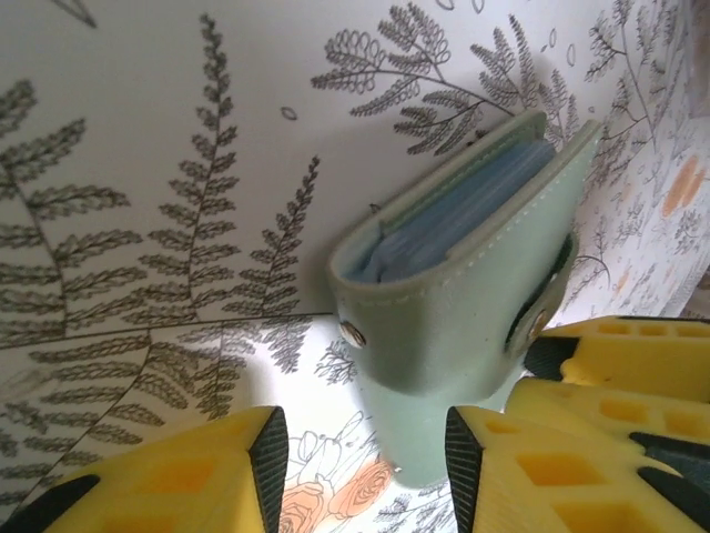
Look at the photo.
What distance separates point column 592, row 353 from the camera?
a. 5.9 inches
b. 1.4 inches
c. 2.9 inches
a
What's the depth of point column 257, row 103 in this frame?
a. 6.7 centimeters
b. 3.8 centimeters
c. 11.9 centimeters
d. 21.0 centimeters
a
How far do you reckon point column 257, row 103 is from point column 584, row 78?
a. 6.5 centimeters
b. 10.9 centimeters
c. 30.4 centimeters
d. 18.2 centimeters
b
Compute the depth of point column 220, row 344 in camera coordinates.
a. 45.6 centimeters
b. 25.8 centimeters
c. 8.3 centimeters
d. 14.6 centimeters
c
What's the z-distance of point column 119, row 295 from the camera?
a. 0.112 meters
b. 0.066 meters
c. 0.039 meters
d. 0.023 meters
b
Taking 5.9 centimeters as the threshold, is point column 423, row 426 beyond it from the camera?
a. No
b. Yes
b
